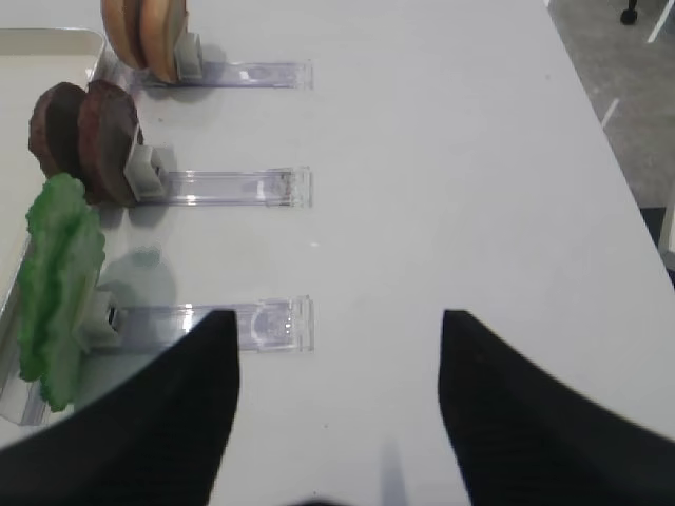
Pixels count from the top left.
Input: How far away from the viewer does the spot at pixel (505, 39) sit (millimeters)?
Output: 560 millimeters
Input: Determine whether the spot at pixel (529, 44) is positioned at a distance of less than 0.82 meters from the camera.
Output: Yep
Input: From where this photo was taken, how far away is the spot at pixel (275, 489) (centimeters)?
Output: 30 centimeters
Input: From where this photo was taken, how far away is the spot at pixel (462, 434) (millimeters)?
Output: 105 millimeters
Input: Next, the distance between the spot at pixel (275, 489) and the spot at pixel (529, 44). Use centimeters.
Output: 50 centimeters
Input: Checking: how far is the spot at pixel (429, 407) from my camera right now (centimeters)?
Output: 33 centimeters
